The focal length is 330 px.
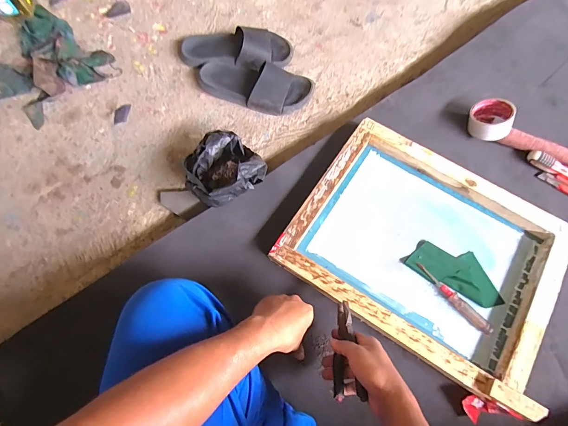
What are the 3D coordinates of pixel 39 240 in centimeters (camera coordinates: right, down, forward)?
(-50.9, 5.6, 69.4)

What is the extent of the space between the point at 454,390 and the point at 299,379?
260mm

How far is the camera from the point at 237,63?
81.8 cm

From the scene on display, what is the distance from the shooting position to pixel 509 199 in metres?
0.649

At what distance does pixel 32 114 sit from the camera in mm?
781

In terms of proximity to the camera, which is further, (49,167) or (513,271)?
(49,167)

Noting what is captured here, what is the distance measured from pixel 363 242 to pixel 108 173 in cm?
58.1

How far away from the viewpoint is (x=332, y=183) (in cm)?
67.2

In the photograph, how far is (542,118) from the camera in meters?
0.762

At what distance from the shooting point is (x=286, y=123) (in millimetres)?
801

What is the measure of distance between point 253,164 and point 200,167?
4.52 inches

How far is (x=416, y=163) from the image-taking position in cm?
70.1

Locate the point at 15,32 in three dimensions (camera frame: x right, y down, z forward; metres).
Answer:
(-0.686, -0.461, 0.851)

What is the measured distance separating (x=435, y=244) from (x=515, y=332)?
0.194 metres

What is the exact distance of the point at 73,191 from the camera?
736 millimetres

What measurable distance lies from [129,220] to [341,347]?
50.5cm

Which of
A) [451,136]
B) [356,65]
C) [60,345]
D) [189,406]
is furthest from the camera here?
[356,65]

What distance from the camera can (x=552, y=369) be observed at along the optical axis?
584 mm

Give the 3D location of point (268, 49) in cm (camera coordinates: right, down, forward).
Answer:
(-3.8, -40.3, 82.3)

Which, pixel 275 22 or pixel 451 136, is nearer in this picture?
pixel 451 136

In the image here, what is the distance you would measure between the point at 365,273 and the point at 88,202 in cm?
60.7

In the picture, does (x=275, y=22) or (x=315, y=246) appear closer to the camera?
(x=315, y=246)

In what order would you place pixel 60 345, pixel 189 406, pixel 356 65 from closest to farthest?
pixel 189 406
pixel 60 345
pixel 356 65
